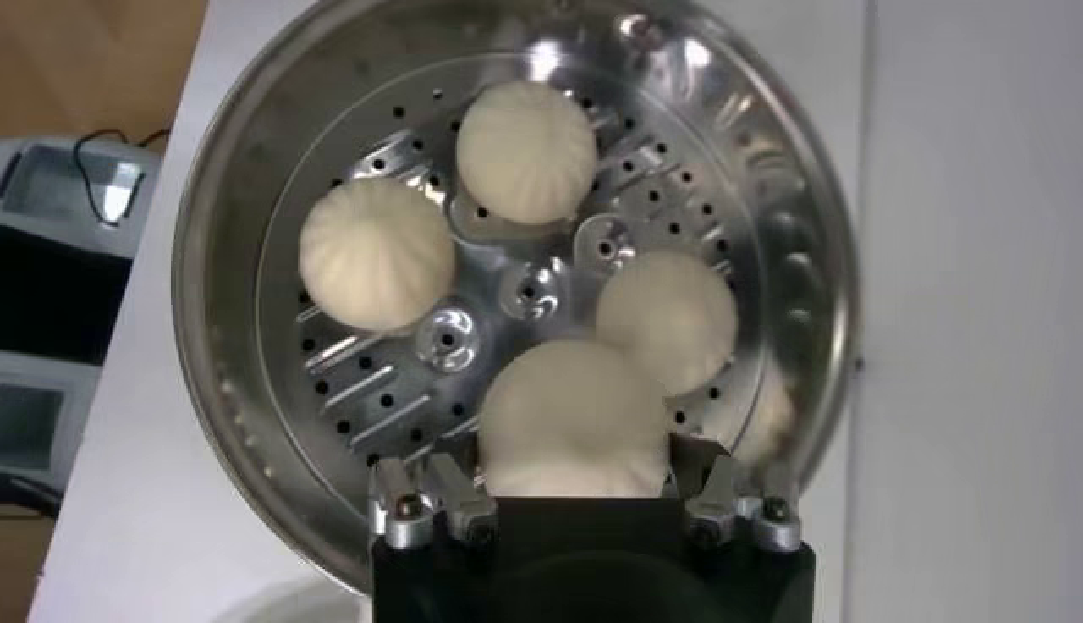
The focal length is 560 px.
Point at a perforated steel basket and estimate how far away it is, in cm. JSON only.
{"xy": [322, 396], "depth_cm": 28.1}
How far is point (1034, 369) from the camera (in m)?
0.513
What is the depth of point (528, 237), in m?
0.311
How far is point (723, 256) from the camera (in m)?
0.322
